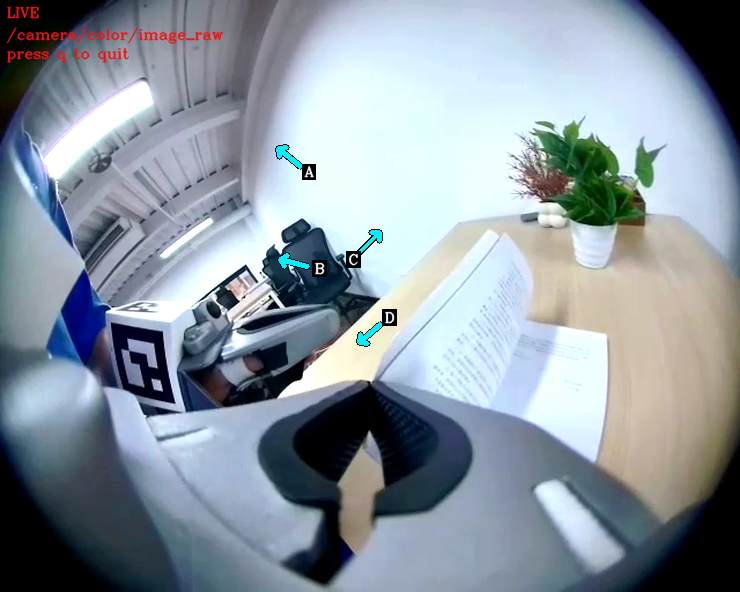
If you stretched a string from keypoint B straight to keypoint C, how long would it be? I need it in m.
Looks like 1.80m.

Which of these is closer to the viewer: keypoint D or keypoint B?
Keypoint D sits closer.

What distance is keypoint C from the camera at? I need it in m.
Maybe 1.24m.

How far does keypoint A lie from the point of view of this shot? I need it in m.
Roughly 1.31m.

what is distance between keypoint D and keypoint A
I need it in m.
Roughly 2.06m in a straight line.

